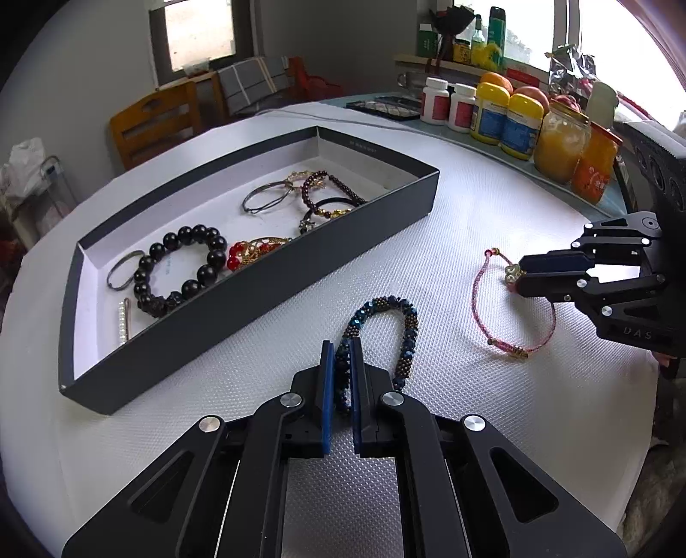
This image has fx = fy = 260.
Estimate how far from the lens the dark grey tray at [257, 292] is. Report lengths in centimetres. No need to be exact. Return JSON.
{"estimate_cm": 14}
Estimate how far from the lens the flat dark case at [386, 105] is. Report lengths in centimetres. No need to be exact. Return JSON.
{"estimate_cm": 48}
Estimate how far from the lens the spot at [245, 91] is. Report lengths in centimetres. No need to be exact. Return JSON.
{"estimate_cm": 84}
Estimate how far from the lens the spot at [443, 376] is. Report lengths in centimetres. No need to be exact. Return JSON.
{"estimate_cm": 12}
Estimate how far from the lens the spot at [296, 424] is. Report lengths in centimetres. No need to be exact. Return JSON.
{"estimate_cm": 7}
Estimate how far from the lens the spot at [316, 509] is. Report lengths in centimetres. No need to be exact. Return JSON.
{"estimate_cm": 8}
